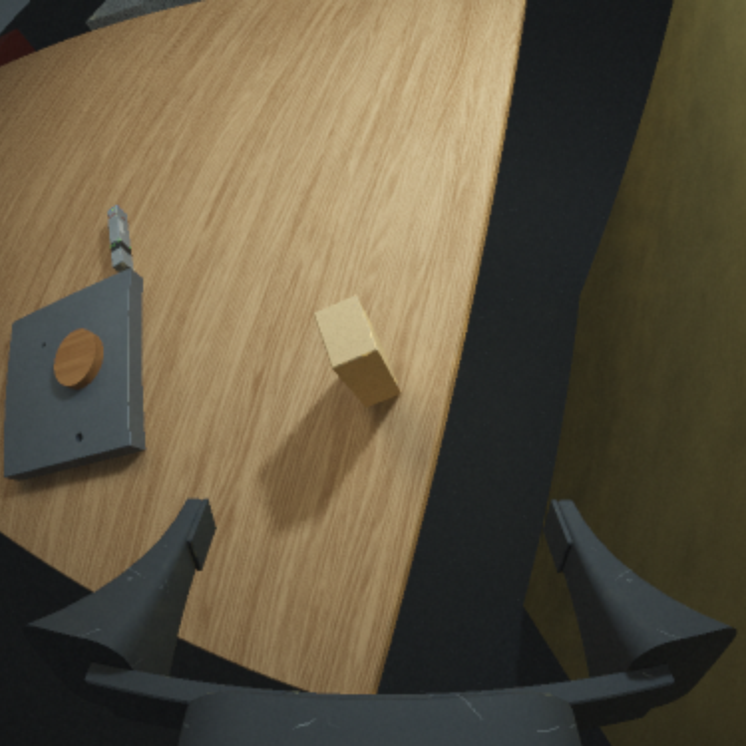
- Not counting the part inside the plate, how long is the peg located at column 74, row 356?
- 11 millimetres.
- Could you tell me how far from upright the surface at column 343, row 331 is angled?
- 90°.
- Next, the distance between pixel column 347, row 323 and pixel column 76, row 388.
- 260 millimetres.
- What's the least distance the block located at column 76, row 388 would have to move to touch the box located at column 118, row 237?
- 10 millimetres.
